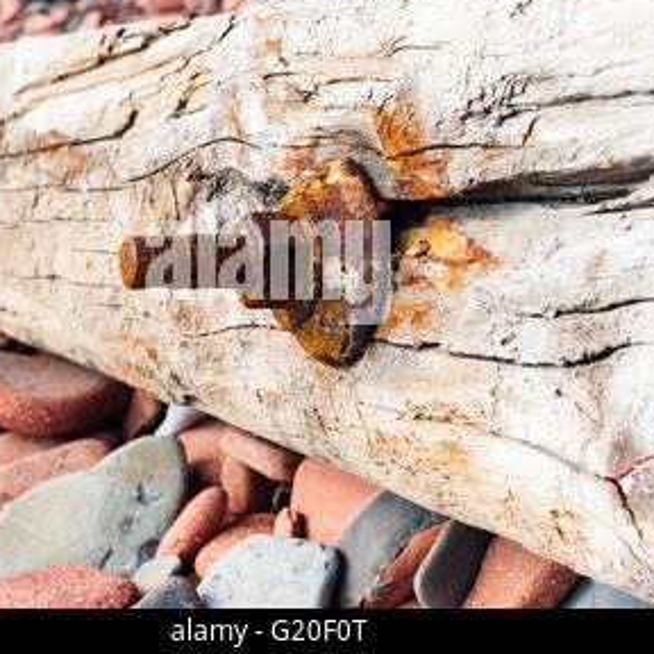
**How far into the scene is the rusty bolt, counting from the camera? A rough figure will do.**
20 in

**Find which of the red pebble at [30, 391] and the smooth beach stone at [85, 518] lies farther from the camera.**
the red pebble

